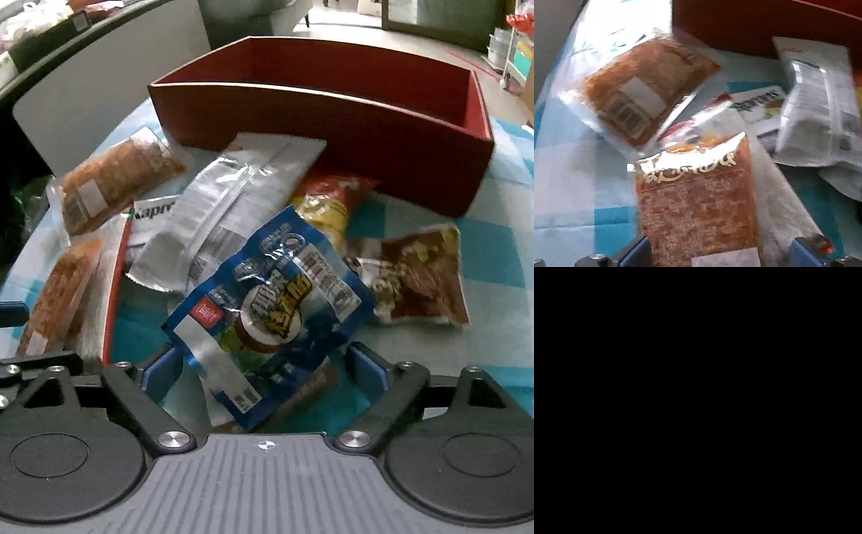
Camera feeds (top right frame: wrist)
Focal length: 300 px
- Please compare the spot at pixel (638, 264) and the blue-and-white checked cloth at (560, 183) and say which is nearer to the camera.
- the spot at pixel (638, 264)
- I want to know how far the spot at pixel (760, 55) is from the red box at (797, 17).
- 5.6 centimeters
- Looking at this photo, what's the depth of the red box at (797, 17)?
- 24.9 centimeters
- What is the depth value of the orange snack packet at (698, 227)?
- 14.6 centimeters
